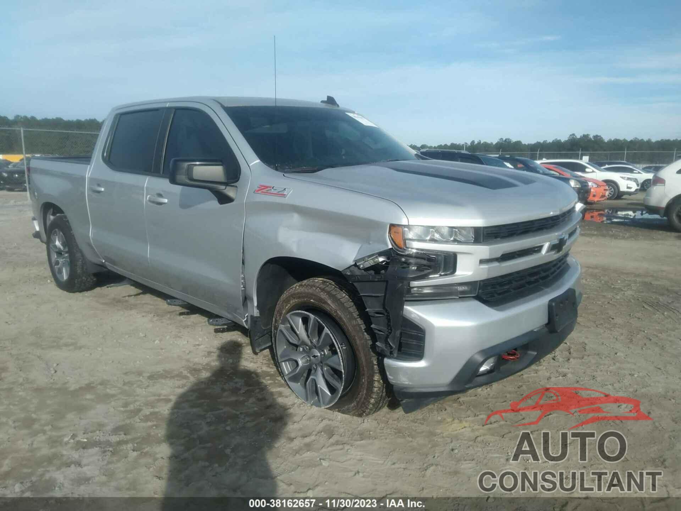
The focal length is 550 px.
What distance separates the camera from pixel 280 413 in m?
3.37

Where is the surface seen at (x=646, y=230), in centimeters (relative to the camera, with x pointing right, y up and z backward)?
(640, 52, -1154)

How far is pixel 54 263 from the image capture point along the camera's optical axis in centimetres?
614

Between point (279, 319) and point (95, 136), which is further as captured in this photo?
point (95, 136)

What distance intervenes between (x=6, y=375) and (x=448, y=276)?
10.7ft

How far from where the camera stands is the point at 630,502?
102 inches

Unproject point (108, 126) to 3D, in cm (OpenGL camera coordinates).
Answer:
(-222, 124, -528)

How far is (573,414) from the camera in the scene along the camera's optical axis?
3.36 meters

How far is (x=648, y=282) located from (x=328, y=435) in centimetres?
521

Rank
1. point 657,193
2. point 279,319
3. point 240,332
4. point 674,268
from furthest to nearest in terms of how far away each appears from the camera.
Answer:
point 657,193 → point 674,268 → point 240,332 → point 279,319

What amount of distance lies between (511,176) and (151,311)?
370 centimetres

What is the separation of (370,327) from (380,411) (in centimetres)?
78

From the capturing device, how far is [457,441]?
10.2ft

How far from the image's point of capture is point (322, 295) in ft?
10.1

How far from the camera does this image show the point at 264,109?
4.11 meters

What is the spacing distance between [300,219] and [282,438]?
4.08ft

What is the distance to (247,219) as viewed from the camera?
3496mm

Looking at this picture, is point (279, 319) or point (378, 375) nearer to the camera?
point (378, 375)

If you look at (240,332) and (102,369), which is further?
(240,332)

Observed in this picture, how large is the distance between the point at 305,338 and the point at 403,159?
1.69m

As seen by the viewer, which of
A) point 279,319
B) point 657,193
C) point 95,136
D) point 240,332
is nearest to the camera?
point 279,319

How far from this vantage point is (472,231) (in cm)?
273

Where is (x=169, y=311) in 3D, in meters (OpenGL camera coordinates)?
(-1.69, -0.55, -5.46)
